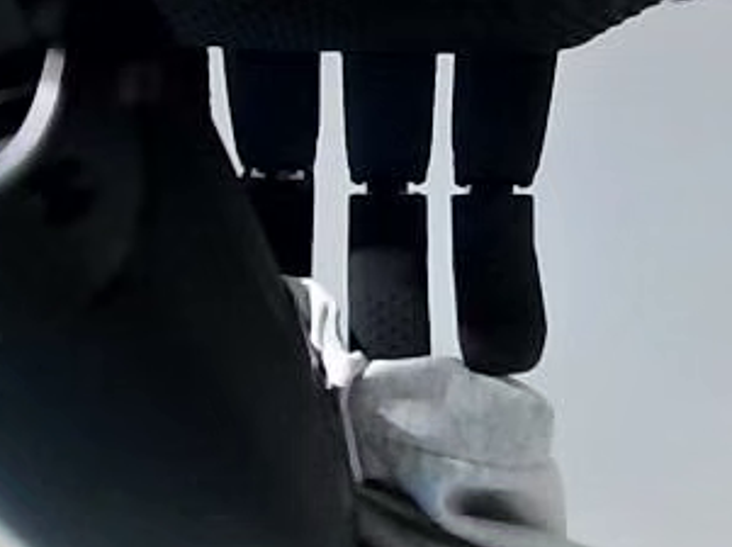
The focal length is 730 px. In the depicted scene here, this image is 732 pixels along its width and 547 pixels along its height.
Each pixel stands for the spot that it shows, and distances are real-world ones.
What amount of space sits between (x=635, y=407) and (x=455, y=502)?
0.507m

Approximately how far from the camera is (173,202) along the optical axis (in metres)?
0.063

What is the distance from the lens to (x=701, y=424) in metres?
0.561

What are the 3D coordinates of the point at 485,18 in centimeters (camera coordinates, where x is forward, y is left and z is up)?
(7.3, -1.2, 2.5)

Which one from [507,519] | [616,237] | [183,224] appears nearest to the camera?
[183,224]

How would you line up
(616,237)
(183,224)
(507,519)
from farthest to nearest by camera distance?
(616,237)
(507,519)
(183,224)

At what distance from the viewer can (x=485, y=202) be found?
0.443ft

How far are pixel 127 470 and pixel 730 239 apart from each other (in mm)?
541

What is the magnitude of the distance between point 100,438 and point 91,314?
0.015 metres

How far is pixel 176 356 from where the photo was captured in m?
0.068

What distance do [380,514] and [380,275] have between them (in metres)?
0.041

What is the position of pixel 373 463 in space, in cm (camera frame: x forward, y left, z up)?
(12.2, -0.1, -3.1)

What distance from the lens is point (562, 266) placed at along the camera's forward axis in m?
0.571

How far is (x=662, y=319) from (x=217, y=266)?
21.50 inches

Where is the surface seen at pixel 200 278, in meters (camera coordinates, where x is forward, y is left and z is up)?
(0.066, 0.015, 0.000)

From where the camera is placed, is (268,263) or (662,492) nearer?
(268,263)

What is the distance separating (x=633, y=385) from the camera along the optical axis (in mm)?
576

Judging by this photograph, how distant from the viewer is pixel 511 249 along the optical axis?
0.134 meters

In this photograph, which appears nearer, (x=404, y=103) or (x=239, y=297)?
(x=239, y=297)

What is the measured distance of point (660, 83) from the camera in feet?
1.693

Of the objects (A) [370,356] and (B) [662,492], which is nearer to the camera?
(A) [370,356]

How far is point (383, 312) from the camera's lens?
0.433 feet

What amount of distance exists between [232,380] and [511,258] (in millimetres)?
72
